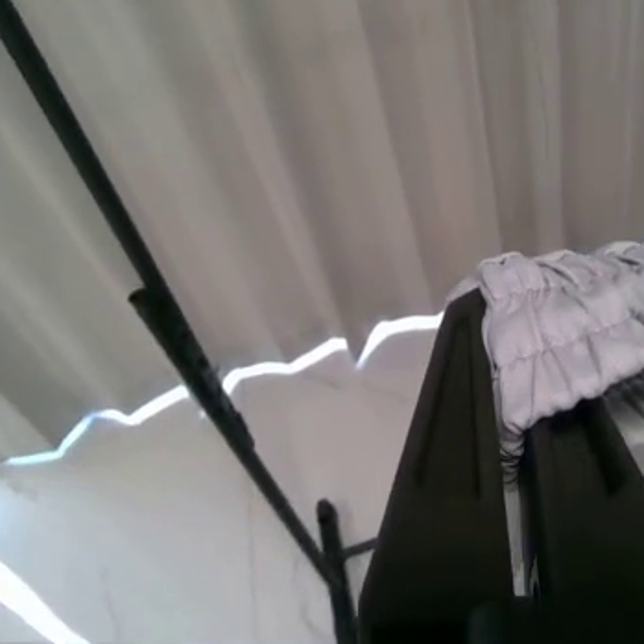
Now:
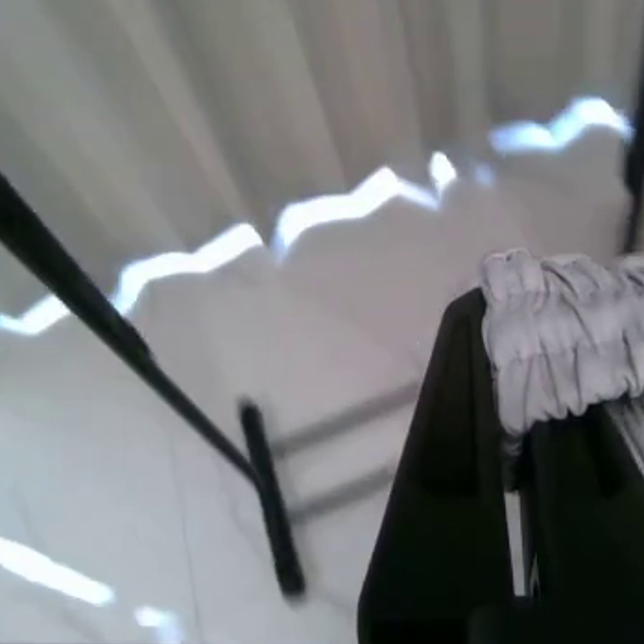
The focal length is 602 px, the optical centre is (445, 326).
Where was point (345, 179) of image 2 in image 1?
[432, 301]
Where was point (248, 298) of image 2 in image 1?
[333, 403]
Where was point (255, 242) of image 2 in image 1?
[340, 349]
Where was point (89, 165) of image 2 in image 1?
[208, 277]
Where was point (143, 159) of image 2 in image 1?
[253, 274]
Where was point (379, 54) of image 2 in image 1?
[467, 187]
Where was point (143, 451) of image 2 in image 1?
[223, 545]
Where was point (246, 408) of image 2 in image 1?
[324, 509]
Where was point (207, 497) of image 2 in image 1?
[280, 597]
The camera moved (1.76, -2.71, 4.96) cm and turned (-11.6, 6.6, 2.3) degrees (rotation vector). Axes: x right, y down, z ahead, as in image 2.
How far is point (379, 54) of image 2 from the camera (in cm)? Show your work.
In image 1: (467, 187)
Lens distortion: small
Without the rotation = (467, 187) rotated by (11.6, -6.6, -2.3) degrees = (388, 50)
Disparity in x = 388 - 379 = 9 px, too small to triangulate
Estimated depth ≈ 130.4 cm
